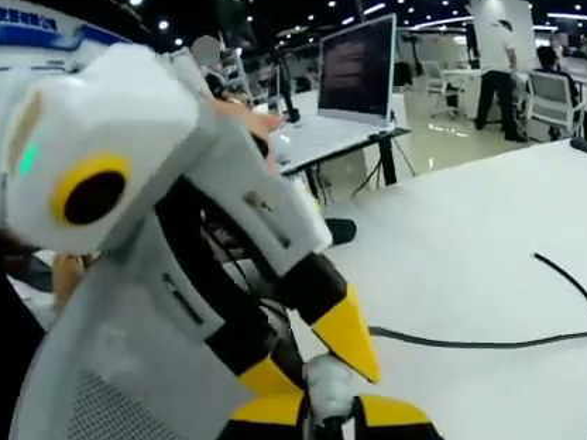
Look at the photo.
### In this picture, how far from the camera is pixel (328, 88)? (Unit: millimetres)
752 mm.

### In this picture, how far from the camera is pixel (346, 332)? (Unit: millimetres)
118 mm.

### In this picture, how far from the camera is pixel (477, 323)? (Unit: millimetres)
288 mm.

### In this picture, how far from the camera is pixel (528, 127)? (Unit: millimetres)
2438 mm.

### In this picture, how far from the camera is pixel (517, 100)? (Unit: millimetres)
2503 mm.

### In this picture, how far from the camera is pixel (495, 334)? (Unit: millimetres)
266 mm.

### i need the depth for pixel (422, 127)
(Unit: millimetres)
3668 mm.

